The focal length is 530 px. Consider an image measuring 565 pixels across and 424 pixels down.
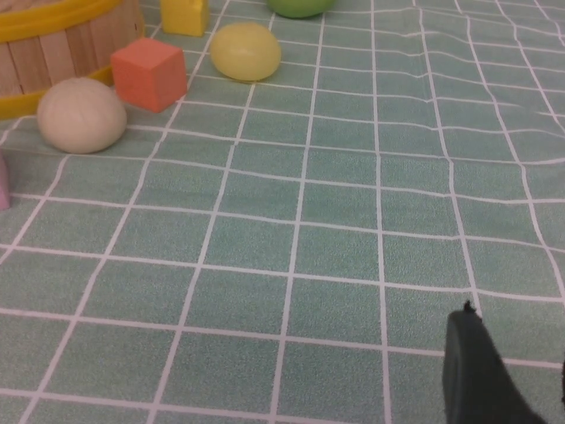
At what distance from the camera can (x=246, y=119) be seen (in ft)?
1.240

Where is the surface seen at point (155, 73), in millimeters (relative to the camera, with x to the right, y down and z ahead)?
(-82, -90, 354)

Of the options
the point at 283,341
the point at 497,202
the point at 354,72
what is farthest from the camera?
the point at 354,72

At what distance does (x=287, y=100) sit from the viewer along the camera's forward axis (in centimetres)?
40.5

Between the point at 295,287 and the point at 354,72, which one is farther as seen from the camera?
the point at 354,72

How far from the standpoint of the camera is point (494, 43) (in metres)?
0.457

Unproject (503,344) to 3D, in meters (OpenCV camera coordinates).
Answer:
(0.097, 0.058, 0.229)

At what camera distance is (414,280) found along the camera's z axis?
0.263 meters

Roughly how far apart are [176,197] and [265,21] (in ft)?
0.878

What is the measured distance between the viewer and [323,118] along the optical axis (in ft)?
1.271

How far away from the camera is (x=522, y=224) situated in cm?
28.5

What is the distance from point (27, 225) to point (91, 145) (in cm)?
6.5

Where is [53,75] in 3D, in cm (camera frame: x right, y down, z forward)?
(-15.0, -8.9, 36.3)

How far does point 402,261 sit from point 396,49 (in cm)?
25.5

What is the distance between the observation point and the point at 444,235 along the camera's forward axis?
285 mm

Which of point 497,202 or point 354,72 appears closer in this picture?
point 497,202

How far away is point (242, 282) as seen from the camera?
26.2cm

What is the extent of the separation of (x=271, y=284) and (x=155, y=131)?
6.02 inches

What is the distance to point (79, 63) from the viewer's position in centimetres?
37.1

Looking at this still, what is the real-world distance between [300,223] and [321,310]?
0.219 ft

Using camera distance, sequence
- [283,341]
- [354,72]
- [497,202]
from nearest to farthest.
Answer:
[283,341], [497,202], [354,72]

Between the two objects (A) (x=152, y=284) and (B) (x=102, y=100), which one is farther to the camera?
(B) (x=102, y=100)

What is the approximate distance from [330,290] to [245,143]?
135 mm
